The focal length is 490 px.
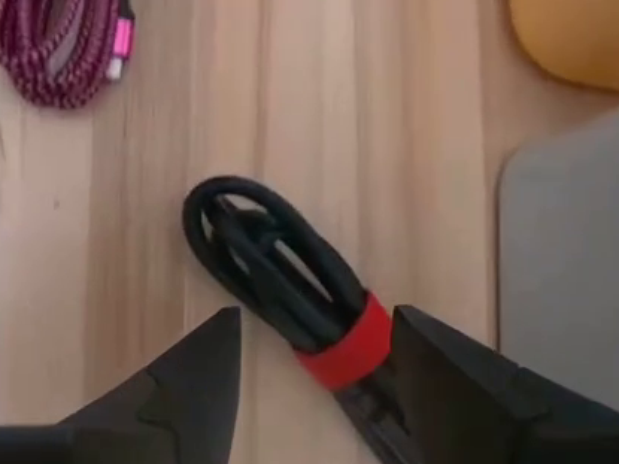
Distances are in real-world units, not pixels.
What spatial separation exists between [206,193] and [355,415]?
8.3cm

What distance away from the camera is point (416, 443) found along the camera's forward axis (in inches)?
3.69

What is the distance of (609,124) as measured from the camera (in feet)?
0.504

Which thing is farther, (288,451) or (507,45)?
(507,45)

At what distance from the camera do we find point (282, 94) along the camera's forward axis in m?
0.163

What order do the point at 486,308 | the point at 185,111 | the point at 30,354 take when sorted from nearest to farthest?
the point at 30,354 < the point at 185,111 < the point at 486,308

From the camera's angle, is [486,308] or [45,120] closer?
[45,120]

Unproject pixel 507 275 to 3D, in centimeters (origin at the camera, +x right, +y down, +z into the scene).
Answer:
(7.4, 1.6, 18.7)

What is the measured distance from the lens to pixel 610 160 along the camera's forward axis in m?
0.151

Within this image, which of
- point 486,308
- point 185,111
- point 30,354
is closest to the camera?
point 30,354

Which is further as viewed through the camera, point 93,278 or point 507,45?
point 507,45

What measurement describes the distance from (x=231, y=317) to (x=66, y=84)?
3.14 inches

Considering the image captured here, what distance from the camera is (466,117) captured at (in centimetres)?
19.6

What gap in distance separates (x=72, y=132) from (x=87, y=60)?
21 mm

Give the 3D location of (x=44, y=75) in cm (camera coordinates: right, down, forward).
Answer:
(-7.0, -4.1, 12.2)

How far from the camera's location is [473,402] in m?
0.073

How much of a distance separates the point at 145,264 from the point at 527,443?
11.1cm

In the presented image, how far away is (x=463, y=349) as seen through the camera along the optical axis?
8.4 centimetres

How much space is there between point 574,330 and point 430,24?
0.123 metres

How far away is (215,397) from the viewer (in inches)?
2.90

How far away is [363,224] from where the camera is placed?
0.564 feet

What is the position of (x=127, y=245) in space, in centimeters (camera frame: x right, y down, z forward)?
(-5.4, 0.4, 13.8)

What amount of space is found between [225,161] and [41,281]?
2.54 inches
